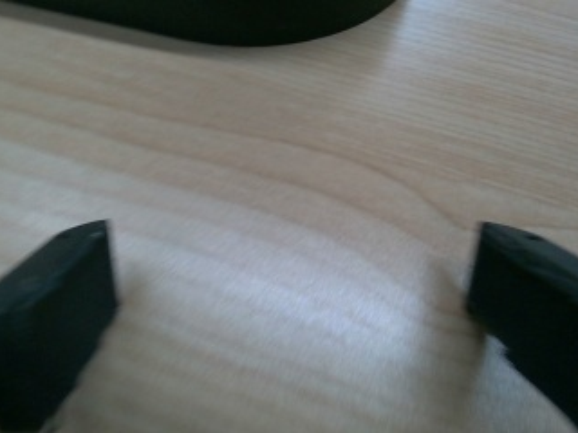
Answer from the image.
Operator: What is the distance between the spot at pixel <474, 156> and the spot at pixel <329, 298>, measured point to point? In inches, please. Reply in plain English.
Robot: Between the spot at pixel <474, 156> and the spot at pixel <329, 298>, the distance is 2.5 inches.
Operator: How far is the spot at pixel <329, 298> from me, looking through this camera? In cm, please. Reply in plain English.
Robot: The spot at pixel <329, 298> is at a depth of 10.2 centimetres.
